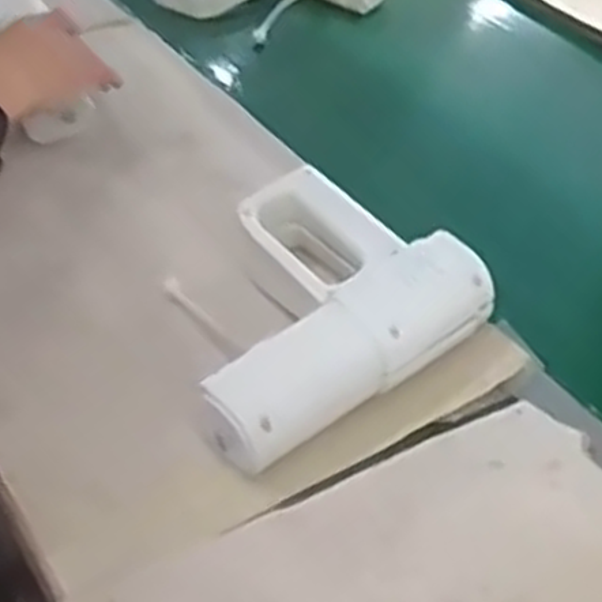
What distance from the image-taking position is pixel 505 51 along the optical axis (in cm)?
151.9

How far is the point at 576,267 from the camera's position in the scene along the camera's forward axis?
1256mm

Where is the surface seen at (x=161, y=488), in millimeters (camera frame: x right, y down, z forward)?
(-91, 122, 685)

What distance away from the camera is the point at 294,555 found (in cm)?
59.1

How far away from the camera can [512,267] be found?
1323 millimetres

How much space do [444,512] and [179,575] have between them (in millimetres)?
157

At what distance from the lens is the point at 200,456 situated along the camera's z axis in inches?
27.52

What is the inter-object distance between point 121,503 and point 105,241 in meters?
0.246

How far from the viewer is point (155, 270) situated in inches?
32.42

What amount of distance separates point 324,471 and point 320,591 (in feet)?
0.333

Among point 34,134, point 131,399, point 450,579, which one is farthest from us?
point 34,134

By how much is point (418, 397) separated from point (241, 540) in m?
0.154

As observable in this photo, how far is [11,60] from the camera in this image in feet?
3.099

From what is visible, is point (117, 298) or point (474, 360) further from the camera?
point (117, 298)

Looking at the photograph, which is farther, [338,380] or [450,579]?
[338,380]

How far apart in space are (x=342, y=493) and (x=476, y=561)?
0.093 meters

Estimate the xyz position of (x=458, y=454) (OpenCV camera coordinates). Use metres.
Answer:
(0.098, 0.095, 0.648)

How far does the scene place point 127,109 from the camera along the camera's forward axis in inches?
38.73

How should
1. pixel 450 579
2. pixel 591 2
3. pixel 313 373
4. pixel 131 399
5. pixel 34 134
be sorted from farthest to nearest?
pixel 591 2
pixel 34 134
pixel 131 399
pixel 313 373
pixel 450 579

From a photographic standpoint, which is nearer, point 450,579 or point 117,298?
point 450,579

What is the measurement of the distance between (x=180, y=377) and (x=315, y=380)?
13.7cm

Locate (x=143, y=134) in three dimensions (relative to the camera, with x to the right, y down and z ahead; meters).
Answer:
(-0.144, -0.153, 0.973)

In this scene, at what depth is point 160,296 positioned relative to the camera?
790 millimetres
